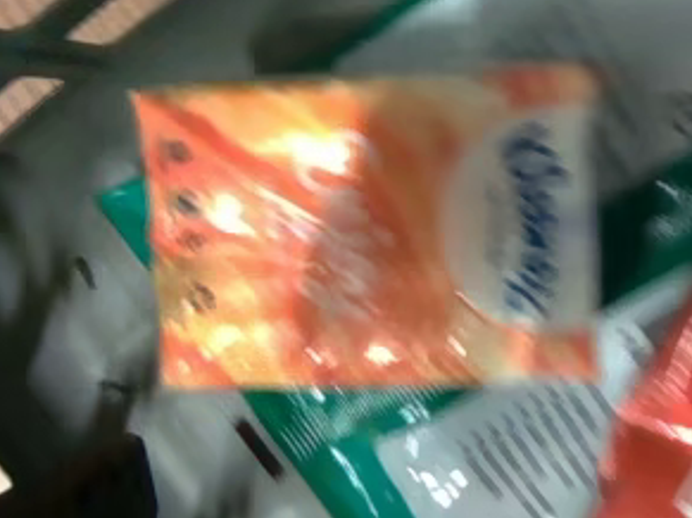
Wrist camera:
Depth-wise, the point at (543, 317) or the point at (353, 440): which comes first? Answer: The point at (543, 317).
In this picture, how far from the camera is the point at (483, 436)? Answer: 15.8 centimetres.
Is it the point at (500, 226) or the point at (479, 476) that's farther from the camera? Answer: The point at (479, 476).
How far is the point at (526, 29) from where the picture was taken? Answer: 13.8 centimetres.
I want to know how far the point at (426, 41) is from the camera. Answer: 14.4 centimetres.
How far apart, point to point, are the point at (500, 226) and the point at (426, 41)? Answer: 4.3 centimetres.
